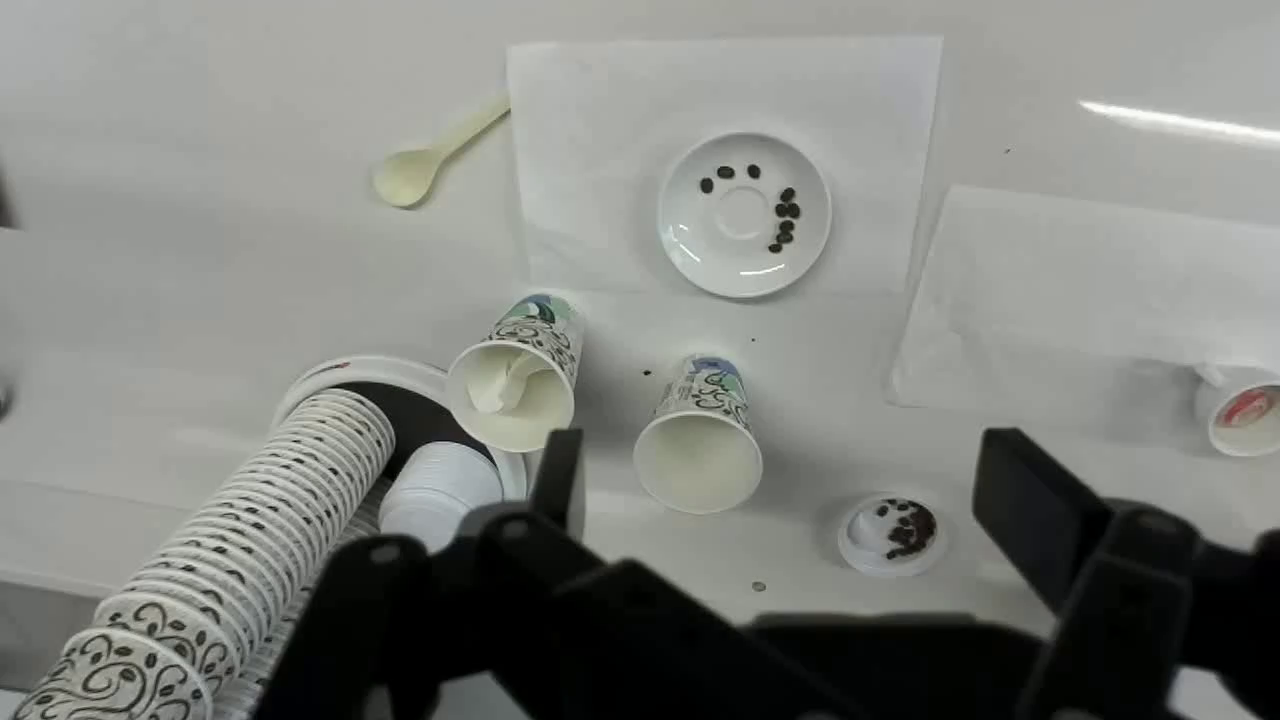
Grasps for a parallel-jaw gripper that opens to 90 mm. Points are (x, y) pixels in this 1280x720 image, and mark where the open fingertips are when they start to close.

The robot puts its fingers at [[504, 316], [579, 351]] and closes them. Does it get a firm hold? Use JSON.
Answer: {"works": false, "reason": "slips"}

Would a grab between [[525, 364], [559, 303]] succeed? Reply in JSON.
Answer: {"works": true}

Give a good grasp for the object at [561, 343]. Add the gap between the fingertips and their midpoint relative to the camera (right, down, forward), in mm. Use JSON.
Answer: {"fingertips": [[515, 298], [591, 391]], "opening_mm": 85, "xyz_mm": [-62, -13, 505]}

